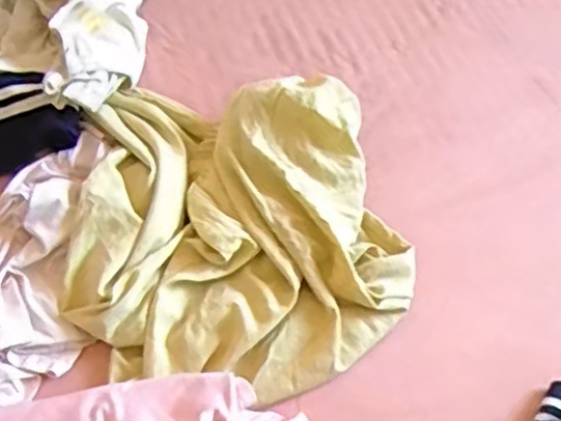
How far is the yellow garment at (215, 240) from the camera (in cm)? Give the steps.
Endpoints: (65, 260), (414, 260)
Real size ≈ 31.7 cm
Size in the image = 414 - 65 = 349 px
Focal length ≈ 690 px
Distance = focal length × real size / size in the image = 690 × 31.7 / 349 = 62.7 cm
